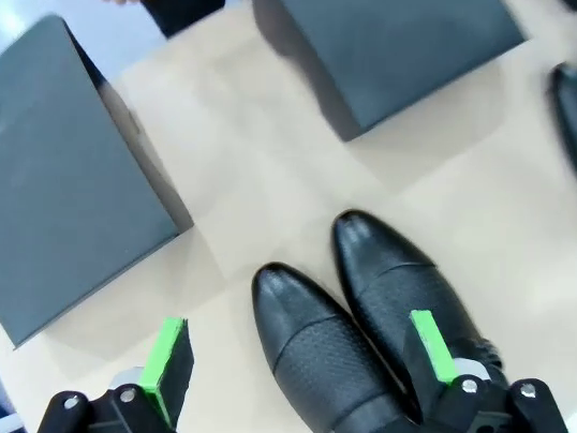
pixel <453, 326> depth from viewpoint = 0.275 metres
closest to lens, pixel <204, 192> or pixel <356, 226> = pixel <356, 226>
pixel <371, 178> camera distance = 0.359 metres
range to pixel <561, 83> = 0.331 metres
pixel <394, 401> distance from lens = 0.251 metres
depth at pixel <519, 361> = 0.325 metres
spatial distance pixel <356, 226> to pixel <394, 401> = 0.142 metres
